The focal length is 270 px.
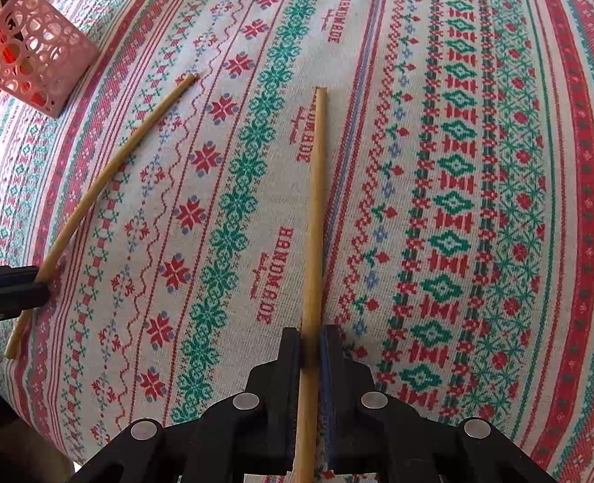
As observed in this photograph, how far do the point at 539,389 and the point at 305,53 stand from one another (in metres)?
0.201

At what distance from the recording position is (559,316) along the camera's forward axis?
104mm

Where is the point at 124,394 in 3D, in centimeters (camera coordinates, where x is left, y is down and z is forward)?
(9.6, 8.4, 14.8)

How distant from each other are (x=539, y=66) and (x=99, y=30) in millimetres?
338

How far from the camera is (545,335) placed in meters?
0.107

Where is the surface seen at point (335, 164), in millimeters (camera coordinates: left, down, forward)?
(-17, -34, 141)

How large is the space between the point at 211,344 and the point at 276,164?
3.45 inches

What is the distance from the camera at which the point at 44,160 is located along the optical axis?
19.8 cm

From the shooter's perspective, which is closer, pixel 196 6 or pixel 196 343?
pixel 196 343

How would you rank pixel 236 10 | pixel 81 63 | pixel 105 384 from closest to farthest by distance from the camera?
1. pixel 105 384
2. pixel 236 10
3. pixel 81 63

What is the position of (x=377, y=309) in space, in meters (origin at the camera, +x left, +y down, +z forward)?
(-0.032, 0.027, 0.127)

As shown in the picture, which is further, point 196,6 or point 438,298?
point 196,6

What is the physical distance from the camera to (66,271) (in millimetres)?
172

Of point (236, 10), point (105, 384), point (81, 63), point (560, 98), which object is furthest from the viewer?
point (81, 63)

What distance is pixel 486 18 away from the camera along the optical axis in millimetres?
134

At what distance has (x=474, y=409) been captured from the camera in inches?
4.34

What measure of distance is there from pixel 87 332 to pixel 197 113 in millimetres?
142

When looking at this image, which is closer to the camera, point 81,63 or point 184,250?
point 184,250

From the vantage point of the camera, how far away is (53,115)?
0.201 m

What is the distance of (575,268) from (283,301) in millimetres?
135

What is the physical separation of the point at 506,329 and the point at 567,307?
0.032m

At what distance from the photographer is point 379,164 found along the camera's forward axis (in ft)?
0.446

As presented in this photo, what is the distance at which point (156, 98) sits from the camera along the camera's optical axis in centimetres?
17.4
